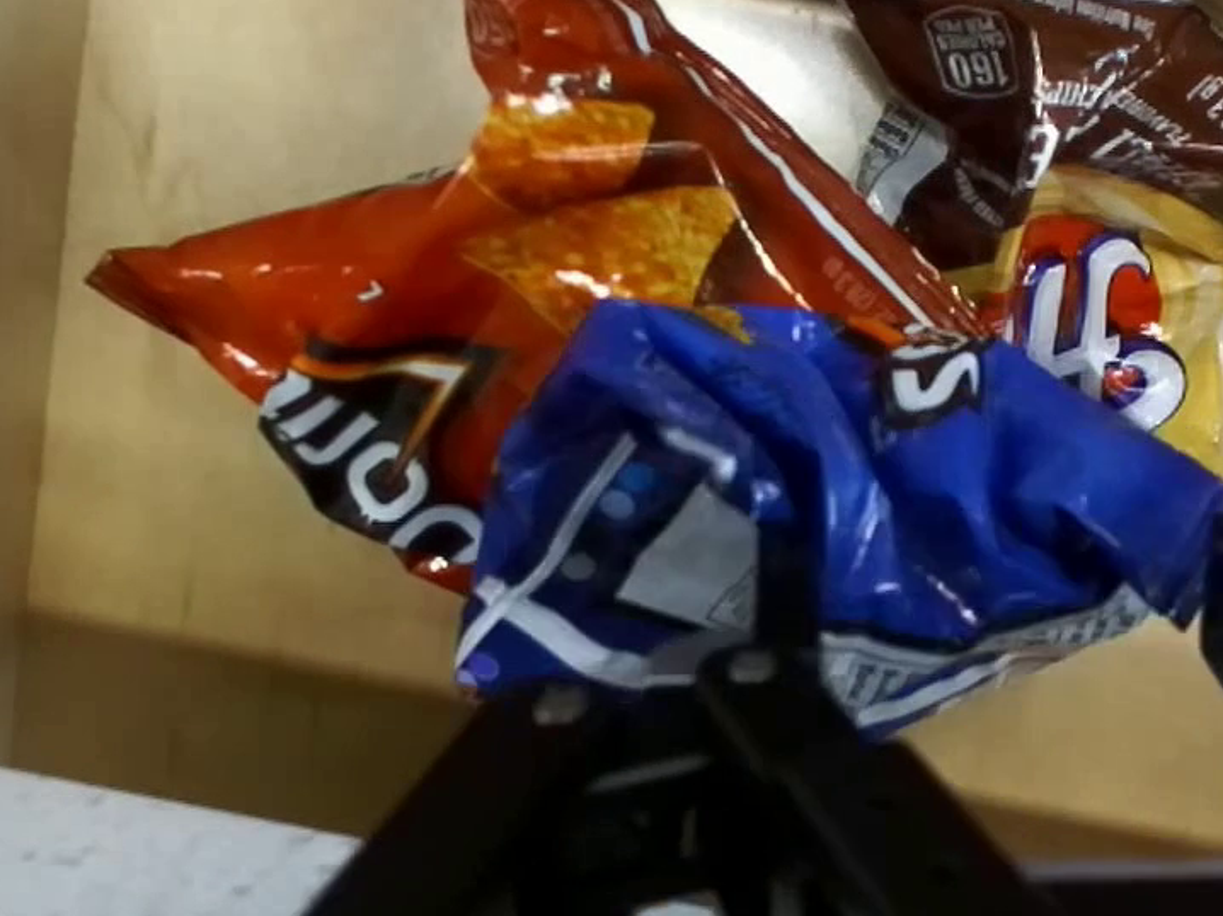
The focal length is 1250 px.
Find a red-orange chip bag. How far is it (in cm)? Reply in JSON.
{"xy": [378, 305], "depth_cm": 21.9}
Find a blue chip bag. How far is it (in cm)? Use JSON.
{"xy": [734, 433], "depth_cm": 17.0}
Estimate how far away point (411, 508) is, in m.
0.225
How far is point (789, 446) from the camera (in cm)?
16.8
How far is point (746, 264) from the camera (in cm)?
21.3
